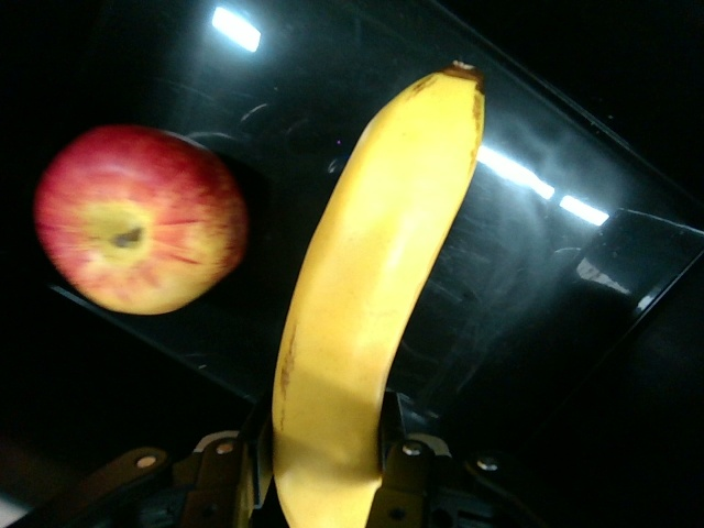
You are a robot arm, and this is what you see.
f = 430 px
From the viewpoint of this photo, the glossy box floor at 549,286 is 21.9 cm away.
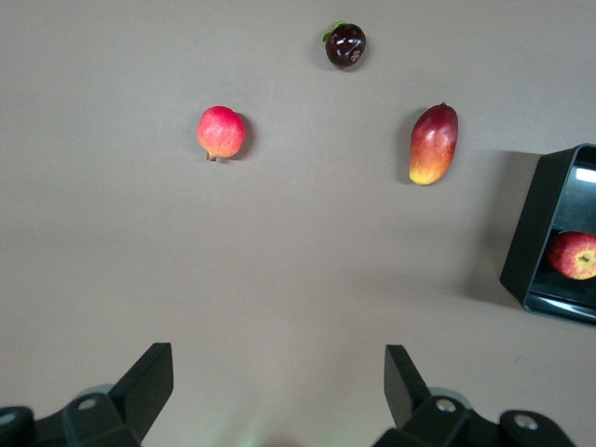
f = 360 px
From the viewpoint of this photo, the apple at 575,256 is 52.5 cm away.
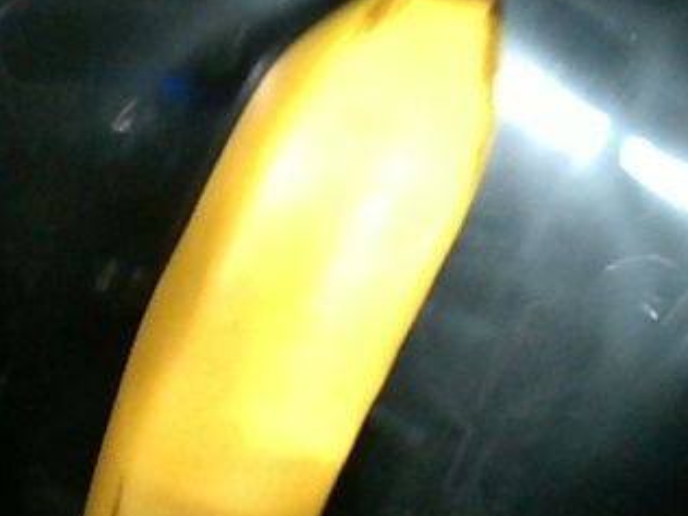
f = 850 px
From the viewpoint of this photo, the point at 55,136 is 14.1 cm away.
